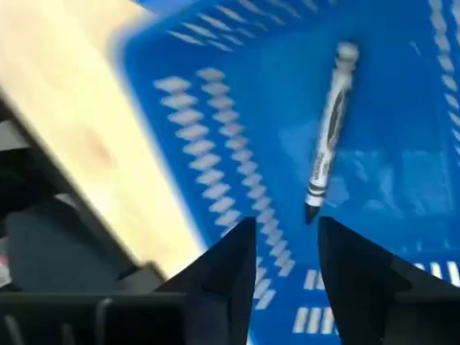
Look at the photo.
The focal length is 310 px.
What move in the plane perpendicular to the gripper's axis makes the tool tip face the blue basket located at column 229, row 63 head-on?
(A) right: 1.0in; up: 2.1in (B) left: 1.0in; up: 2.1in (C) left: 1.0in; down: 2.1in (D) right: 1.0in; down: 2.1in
(B)
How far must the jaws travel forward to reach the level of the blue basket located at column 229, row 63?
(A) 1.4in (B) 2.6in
(B)
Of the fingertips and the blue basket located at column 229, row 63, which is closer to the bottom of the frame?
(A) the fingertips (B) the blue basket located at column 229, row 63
(A)
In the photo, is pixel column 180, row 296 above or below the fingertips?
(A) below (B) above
(A)
